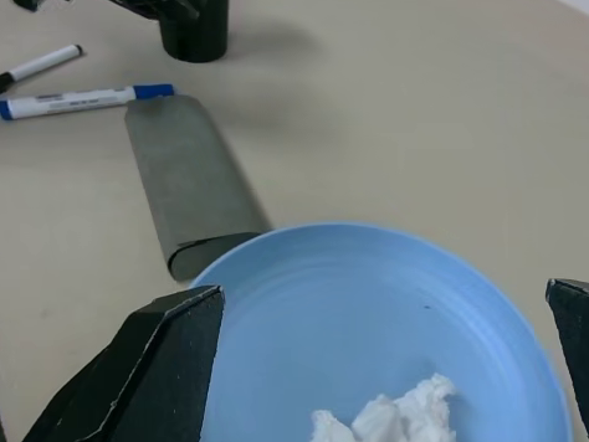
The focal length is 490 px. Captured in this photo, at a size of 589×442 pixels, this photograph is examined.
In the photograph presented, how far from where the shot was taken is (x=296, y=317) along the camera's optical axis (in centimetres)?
25.9

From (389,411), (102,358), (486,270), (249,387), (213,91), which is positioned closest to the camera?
(102,358)

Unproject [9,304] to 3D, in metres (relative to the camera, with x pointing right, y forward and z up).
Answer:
(-0.152, 0.268, -0.045)

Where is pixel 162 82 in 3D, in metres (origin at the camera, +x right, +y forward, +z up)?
(-0.114, 0.440, 0.120)

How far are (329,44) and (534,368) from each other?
398mm

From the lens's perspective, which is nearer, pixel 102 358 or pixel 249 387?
pixel 102 358

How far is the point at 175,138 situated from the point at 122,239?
8.1 centimetres

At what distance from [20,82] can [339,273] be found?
329 mm

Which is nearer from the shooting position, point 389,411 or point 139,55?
point 389,411

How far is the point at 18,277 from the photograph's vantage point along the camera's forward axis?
0.922 ft

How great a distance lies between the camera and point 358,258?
281 millimetres

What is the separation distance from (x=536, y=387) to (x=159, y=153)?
0.26 metres

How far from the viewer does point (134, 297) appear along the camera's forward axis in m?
0.27

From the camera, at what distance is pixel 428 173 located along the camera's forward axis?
37.4 cm

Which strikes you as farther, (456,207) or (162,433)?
(456,207)

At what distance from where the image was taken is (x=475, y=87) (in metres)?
0.48

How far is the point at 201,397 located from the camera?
0.09 m

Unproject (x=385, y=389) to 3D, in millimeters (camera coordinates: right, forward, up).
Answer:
(45, 235, -83)

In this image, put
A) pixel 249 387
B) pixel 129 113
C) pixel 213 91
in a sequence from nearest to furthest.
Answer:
pixel 249 387 < pixel 129 113 < pixel 213 91

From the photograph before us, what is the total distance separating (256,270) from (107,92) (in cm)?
23.0

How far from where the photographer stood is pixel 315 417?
0.660 ft

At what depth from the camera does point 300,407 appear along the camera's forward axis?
0.23m

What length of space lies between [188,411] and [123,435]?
0.069 ft
